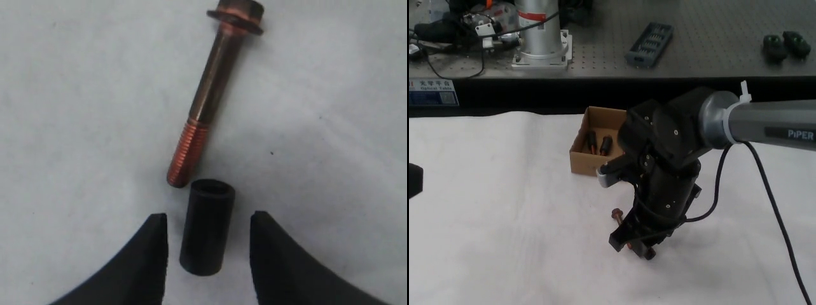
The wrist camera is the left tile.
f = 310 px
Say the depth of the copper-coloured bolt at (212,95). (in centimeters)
Close to 11.8 centimeters.
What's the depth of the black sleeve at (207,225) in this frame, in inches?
The camera is 4.8 inches from the black sleeve at (207,225).
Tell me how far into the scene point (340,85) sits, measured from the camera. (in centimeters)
It's roughly 12.4 centimeters from the lens.
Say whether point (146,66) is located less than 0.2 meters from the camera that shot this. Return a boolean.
True
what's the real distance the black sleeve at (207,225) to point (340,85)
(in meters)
Straight line: 0.075 meters.
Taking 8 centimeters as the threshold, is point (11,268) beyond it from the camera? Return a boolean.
True
